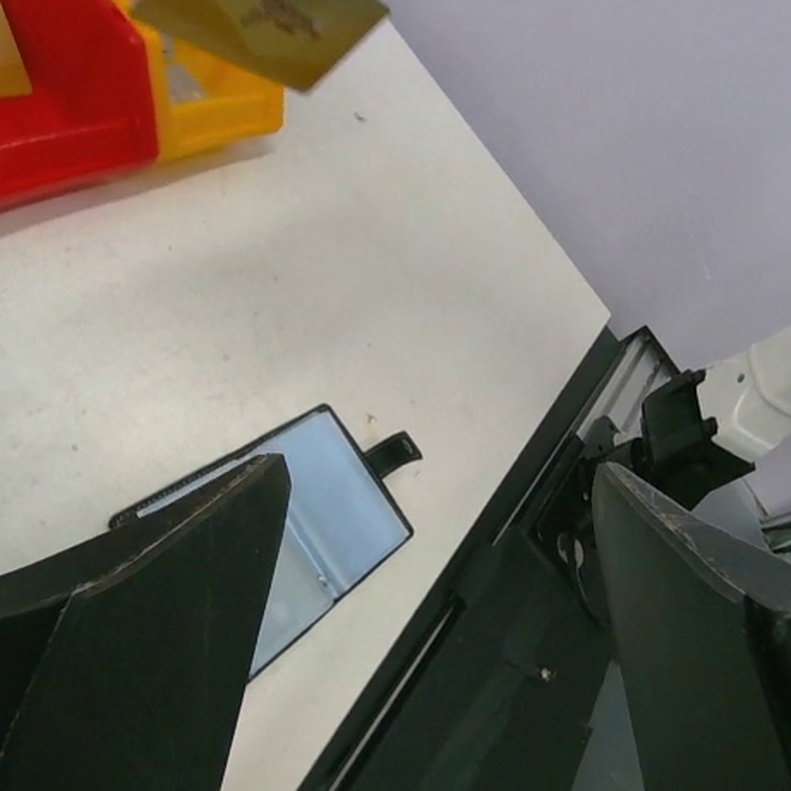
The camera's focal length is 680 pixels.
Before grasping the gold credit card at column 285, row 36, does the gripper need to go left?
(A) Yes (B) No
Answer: A
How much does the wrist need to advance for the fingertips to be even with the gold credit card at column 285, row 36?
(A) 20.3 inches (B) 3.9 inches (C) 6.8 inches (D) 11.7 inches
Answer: C
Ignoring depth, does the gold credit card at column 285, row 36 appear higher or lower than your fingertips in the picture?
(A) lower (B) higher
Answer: B
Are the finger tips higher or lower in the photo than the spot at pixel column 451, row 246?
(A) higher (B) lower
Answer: B
